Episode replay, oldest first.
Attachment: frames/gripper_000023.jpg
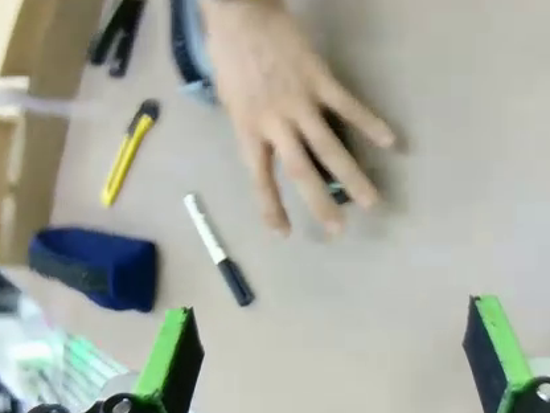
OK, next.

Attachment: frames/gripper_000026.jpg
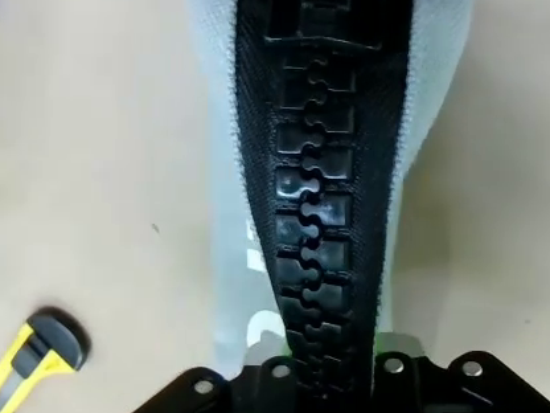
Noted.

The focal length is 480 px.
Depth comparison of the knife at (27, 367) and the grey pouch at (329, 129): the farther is the knife.
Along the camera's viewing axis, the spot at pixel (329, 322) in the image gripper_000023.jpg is 38.7 centimeters out.
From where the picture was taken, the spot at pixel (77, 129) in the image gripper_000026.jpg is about 19.4 centimeters away.
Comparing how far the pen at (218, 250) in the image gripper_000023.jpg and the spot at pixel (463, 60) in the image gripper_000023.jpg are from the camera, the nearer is the spot at pixel (463, 60) in the image gripper_000023.jpg.
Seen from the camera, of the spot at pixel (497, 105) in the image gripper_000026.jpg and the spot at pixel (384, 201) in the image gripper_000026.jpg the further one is the spot at pixel (497, 105) in the image gripper_000026.jpg.
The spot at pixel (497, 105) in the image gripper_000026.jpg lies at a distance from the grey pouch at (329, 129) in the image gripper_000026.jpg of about 11.2 centimeters.
